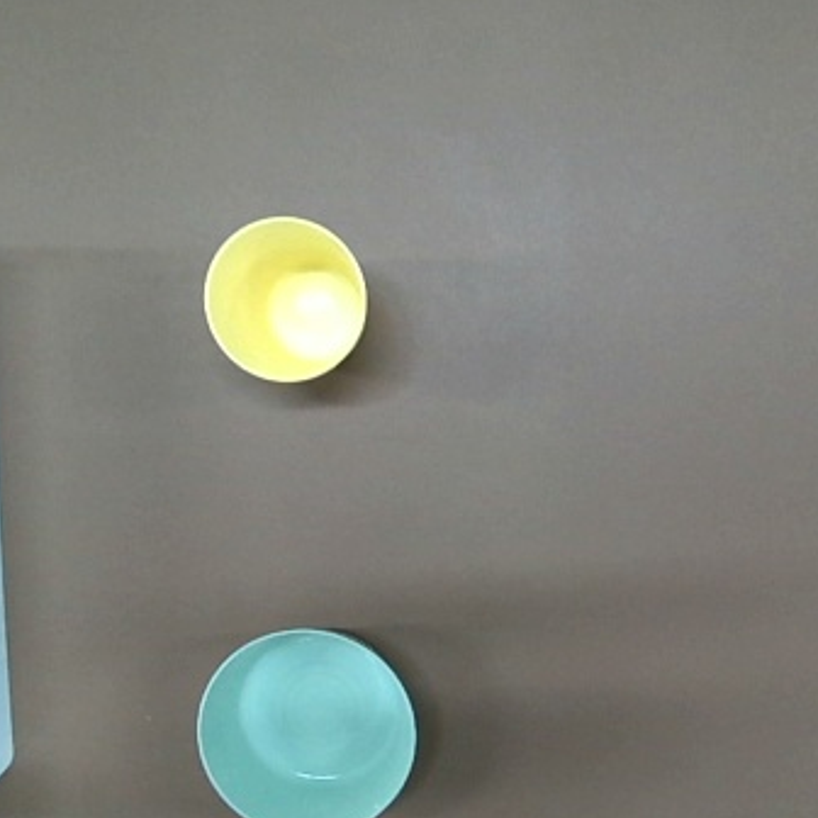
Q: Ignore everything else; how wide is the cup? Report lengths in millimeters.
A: 89 millimetres
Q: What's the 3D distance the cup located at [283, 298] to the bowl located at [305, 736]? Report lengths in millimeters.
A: About 248 millimetres, straight-line.
